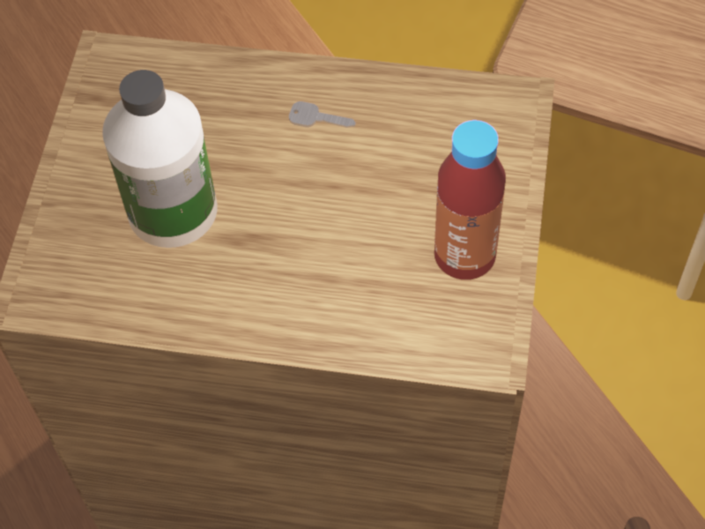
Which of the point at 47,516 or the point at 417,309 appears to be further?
the point at 47,516

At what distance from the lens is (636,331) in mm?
2466

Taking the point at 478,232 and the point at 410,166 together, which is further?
the point at 410,166

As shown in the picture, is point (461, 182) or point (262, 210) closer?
point (461, 182)

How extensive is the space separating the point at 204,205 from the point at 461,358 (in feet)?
0.725

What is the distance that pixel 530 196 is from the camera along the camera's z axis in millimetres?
1041

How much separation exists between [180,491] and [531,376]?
0.512 m

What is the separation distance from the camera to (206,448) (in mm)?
1131

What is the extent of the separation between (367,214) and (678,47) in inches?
52.24

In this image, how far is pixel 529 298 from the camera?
3.264 ft

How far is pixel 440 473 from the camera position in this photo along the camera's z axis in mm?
1102

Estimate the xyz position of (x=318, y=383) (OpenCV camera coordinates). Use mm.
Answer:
(-25, 87, 991)

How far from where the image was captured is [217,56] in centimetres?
112.0

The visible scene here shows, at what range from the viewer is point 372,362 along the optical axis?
3.188 feet

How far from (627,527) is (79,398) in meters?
0.643

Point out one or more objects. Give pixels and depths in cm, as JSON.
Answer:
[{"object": "bottle", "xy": [469, 203], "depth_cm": 91.7}]

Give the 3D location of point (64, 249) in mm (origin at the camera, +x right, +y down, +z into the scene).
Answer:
(-218, -12, 1028)

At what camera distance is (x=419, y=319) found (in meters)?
0.989
